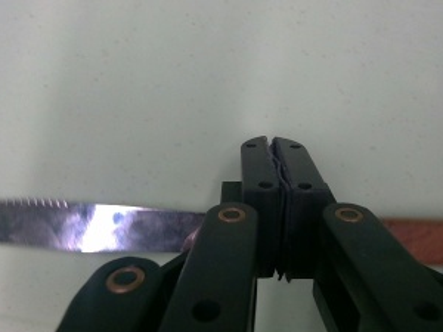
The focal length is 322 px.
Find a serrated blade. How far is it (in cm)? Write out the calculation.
Position in the image: (74, 224)
Opposite edges: (66, 251), (69, 202)
Span in pixels = √((69 − 66)² + (251 − 202)²) = 49 px
Physical span ≈ 1.6 cm
Distance from the camera = focal length × physical span / span in pixels = 322 × 1.6 / 49 = 10.5 cm
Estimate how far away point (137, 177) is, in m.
0.11
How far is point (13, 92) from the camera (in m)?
0.11
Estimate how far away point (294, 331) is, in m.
0.11
